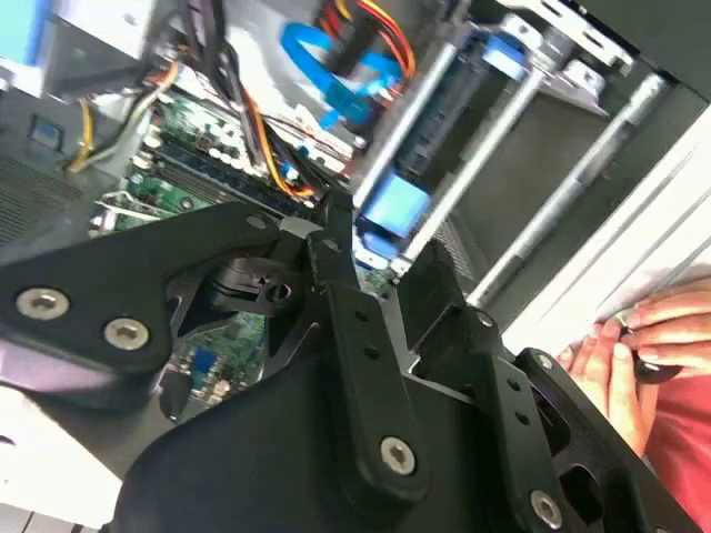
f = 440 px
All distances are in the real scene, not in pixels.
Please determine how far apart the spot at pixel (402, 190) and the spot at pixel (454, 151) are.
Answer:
31 millimeters.
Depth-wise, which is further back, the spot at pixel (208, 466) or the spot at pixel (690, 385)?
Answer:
The spot at pixel (690, 385).
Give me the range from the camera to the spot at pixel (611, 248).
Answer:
411 millimeters.
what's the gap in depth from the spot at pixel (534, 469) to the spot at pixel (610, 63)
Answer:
109 millimeters.
